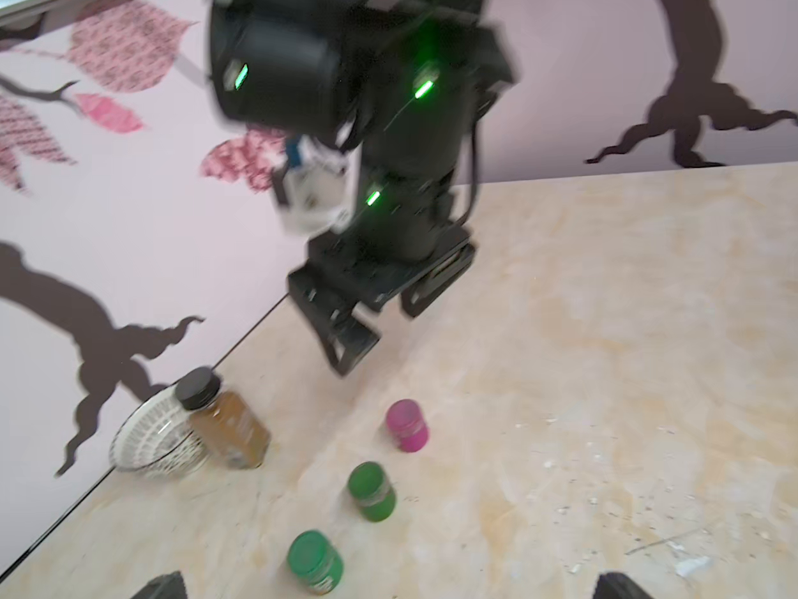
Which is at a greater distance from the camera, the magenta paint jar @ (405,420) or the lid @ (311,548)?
the magenta paint jar
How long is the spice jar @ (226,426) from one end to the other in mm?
113 mm
